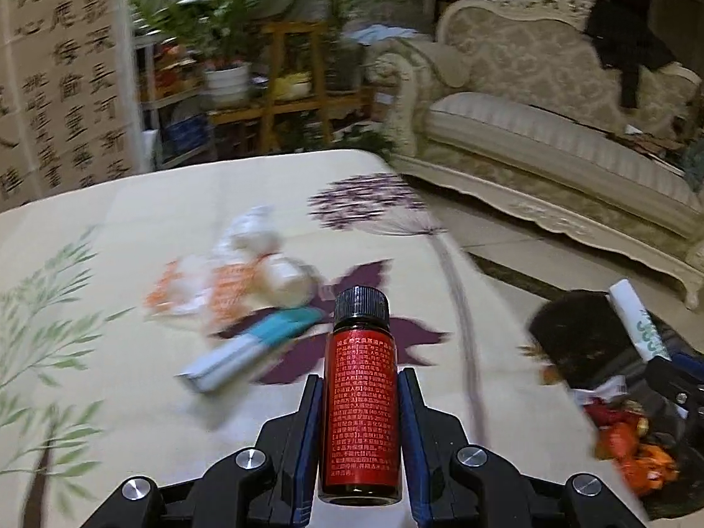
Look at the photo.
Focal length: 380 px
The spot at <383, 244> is 0.00 metres above the table.
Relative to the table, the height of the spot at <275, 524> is 0.09 metres.
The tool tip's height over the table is 0.06 metres.
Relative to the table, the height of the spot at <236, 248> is 0.02 metres.
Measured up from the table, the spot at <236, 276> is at 0.02 metres.
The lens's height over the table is 0.17 metres.
